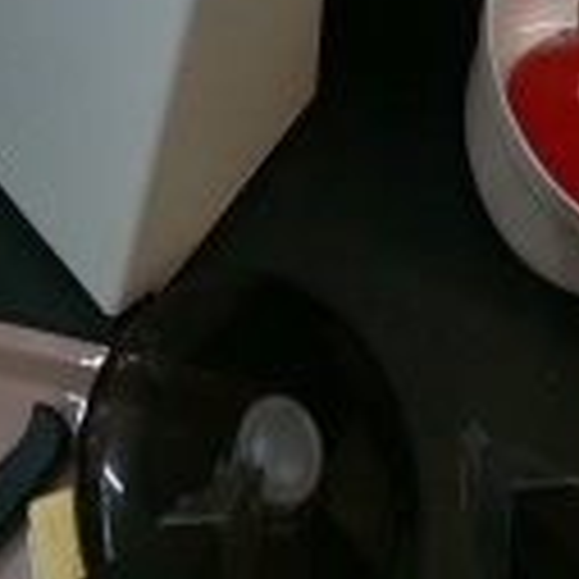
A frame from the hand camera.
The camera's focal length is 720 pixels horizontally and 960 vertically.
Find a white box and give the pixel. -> (175, 15)
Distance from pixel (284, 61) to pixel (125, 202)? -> 2.8in
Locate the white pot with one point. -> (544, 225)
